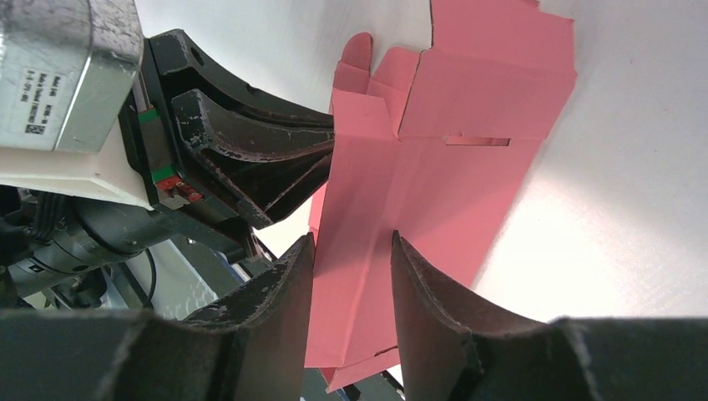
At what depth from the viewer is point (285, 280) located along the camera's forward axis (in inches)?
3.71

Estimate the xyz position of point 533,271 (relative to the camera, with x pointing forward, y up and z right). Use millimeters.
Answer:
(189, -37, 93)

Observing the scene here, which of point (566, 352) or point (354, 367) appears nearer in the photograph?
point (566, 352)

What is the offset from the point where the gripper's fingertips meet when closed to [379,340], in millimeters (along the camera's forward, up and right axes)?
(38, -56, 13)

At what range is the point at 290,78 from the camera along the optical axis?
9.99 inches

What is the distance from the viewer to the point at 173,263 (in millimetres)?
466

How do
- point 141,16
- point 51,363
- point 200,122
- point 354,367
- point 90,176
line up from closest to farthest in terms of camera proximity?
point 51,363, point 90,176, point 200,122, point 354,367, point 141,16

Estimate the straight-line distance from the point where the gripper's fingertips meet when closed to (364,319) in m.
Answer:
0.047

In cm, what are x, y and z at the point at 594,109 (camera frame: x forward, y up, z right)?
(15.3, 3.9, 10.1)

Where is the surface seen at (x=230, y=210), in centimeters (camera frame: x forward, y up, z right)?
(14.9, -0.4, -5.3)

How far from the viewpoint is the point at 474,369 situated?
0.051 metres

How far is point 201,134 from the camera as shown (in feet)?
0.389

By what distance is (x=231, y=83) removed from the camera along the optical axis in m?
0.152

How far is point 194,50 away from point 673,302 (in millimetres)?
226

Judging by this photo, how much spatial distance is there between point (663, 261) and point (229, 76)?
0.667ft

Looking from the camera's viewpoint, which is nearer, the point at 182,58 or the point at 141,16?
the point at 182,58

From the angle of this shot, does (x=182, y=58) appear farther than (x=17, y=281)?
No

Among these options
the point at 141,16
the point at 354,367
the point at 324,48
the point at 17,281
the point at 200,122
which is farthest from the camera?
the point at 141,16

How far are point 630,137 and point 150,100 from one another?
18.7cm

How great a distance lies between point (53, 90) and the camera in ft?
0.254

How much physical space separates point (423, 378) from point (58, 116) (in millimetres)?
102

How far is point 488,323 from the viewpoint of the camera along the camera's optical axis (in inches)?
2.56

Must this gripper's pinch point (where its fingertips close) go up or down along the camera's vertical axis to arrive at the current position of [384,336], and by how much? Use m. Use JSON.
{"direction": "down", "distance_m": 0.054}

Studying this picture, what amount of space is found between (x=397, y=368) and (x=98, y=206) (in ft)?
0.748

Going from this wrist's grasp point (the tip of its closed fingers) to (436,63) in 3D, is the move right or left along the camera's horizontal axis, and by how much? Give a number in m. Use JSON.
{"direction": "right", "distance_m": 0.027}

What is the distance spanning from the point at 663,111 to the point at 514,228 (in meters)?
0.079

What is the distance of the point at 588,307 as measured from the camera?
0.584 feet
